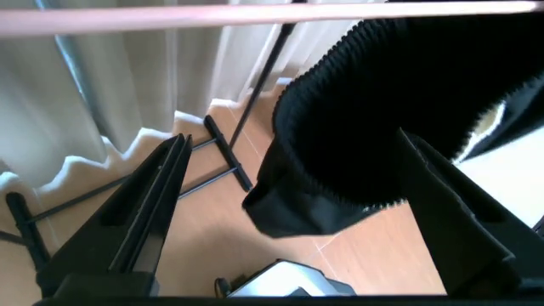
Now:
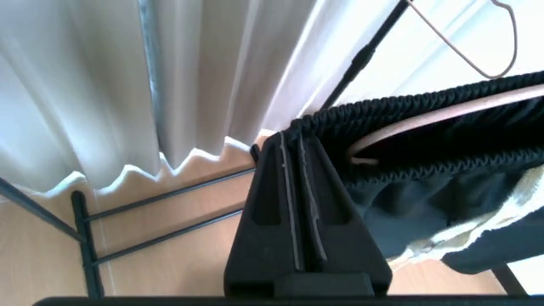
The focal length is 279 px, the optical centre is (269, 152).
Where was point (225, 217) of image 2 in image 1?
[190, 192]
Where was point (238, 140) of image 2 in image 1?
[189, 114]
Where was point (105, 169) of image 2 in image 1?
[41, 163]
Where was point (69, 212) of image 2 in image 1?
[6, 217]
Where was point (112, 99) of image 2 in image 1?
[24, 82]
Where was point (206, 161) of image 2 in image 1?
[157, 139]
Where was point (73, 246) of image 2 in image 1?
[19, 252]
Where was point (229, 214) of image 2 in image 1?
[192, 189]
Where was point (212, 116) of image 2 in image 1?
[152, 91]
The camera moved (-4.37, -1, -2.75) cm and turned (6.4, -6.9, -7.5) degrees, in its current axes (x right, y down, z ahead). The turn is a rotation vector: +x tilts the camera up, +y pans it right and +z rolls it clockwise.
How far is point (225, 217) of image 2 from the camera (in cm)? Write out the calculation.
Match in image 1: (190, 192)
Lens distortion: small
With the camera's turn undone = (190, 192) rotated by (-6.4, 6.9, 7.5) degrees = (217, 214)
Disparity in x = 217 − 225 = -8 px, too small to triangulate
Depth ≈ 118.5 cm
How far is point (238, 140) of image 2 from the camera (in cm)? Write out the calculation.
Match in image 1: (189, 114)
Lens distortion: small
With the camera's turn undone = (189, 114) rotated by (-6.4, 6.9, 7.5) degrees = (228, 138)
Disparity in x = 228 − 238 = -10 px
Pixels from centre = 228 − 269 = -41 px
Depth = (focal length × move right − pixels from centre × move ahead) ÷ disparity = (279 × (-4.37) − (-41) × (-2.75)) ÷ (-10) = (-1219.23 − 112.75) ÷ (-10) = -1331.98 ÷ (-10) = 133.2 cm
